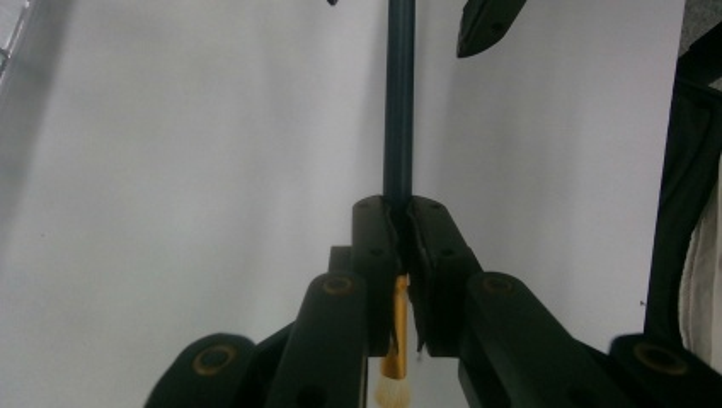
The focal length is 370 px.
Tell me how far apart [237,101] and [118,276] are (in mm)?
91

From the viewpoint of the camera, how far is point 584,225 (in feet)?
0.58

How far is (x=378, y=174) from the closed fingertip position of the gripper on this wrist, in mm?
60

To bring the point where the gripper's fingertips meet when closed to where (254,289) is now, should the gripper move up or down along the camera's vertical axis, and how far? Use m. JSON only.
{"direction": "down", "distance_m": 0.031}

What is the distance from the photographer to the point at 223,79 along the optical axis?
166 mm

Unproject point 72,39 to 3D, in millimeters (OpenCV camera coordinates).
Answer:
(-126, -72, 161)

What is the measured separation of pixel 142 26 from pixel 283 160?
88 mm

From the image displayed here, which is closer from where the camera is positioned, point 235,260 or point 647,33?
point 235,260

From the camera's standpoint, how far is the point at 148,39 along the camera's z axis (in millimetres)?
164

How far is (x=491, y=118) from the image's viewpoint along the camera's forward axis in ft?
0.58

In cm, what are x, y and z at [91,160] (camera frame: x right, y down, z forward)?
(-11.5, -1.8, 15.7)

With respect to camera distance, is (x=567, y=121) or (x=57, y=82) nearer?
(x=57, y=82)

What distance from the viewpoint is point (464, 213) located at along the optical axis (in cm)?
17.1

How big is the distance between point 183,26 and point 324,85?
2.73 inches

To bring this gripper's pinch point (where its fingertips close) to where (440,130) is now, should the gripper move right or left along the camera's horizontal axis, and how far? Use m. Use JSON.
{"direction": "right", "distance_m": 0.027}

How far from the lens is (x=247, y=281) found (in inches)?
6.25

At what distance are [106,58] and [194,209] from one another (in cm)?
7.8

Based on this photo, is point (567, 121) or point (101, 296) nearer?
point (101, 296)

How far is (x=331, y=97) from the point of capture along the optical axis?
0.559 feet

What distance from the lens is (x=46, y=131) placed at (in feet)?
0.51

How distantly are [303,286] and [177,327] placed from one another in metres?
0.06

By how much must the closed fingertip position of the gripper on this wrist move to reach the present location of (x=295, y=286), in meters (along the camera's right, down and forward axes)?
(-0.039, 0.030, 0.048)

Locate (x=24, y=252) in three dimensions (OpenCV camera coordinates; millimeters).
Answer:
(-138, 20, 151)

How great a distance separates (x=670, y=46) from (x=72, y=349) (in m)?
0.32

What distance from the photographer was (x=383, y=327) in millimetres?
78
